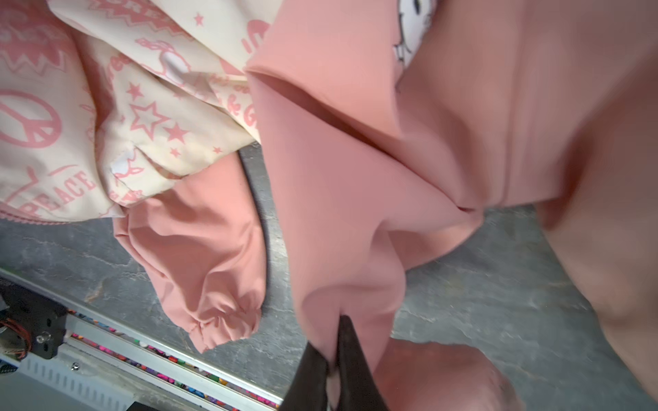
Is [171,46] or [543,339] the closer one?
[171,46]

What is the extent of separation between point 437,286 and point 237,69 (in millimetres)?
244

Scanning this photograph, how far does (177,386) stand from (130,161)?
0.907ft

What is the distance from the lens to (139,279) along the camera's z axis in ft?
0.88

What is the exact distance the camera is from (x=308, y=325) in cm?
7.8

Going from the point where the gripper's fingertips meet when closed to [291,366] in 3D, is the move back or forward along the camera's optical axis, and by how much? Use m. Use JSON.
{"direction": "back", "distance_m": 0.027}

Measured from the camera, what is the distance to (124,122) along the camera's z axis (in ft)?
0.54

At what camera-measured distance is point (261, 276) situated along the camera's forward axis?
0.23m

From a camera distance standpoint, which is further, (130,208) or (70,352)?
(70,352)

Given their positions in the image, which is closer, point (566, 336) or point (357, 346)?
point (357, 346)

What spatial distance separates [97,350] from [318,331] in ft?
1.29

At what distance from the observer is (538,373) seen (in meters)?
0.23

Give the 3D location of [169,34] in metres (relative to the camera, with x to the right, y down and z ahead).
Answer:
(-0.104, -0.097, 0.146)

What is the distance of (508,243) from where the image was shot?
0.694ft

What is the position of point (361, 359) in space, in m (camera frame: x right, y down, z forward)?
(0.009, 0.046, 0.070)

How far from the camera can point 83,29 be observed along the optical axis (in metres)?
0.13

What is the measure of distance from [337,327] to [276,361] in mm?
232

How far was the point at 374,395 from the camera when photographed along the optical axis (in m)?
0.06

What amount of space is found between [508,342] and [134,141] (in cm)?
36.5

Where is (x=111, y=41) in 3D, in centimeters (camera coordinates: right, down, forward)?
(-13.2, -8.7, 13.7)

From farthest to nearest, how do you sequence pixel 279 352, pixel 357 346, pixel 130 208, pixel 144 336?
pixel 144 336
pixel 279 352
pixel 130 208
pixel 357 346

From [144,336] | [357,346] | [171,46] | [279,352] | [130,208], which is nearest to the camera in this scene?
[357,346]

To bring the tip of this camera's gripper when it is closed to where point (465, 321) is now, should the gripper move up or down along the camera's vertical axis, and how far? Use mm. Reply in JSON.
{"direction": "down", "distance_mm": 64}

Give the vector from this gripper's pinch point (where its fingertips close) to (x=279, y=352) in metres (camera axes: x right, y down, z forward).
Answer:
(-0.059, 0.112, 0.164)

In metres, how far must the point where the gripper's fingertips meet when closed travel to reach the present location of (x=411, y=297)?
0.16

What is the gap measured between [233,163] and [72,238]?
231 mm

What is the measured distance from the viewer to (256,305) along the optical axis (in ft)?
0.77
